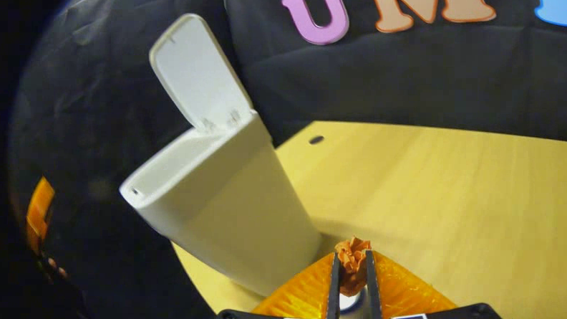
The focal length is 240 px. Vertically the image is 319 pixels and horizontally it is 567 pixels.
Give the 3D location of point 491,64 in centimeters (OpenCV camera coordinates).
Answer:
(47.4, -28.7, 36.0)

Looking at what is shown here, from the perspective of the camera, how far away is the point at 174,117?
1366 mm

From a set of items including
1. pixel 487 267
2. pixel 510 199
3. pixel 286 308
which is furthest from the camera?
pixel 510 199

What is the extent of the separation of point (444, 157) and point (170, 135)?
138.9 centimetres

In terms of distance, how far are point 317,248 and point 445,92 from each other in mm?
565

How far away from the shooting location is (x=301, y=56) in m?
0.809

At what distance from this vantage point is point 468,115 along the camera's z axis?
498mm

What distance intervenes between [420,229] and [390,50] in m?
0.554

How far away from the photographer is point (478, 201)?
0.320 meters

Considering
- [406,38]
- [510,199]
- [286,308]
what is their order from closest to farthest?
1. [286,308]
2. [510,199]
3. [406,38]

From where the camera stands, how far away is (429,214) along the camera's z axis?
36.1cm

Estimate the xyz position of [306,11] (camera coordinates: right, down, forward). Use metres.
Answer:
(0.037, -0.585, 0.671)

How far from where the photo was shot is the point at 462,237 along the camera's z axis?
283 mm

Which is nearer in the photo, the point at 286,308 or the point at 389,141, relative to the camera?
the point at 286,308

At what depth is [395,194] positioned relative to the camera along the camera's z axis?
448mm

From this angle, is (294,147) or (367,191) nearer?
(367,191)

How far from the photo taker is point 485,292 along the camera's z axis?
0.602 ft

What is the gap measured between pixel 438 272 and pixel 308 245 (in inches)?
8.64

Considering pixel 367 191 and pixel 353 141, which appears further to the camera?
pixel 353 141

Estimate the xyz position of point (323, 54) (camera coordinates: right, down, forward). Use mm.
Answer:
(116, -418, 742)

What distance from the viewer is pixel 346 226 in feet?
1.423

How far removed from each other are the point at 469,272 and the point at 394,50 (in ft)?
2.117

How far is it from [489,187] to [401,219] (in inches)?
7.96
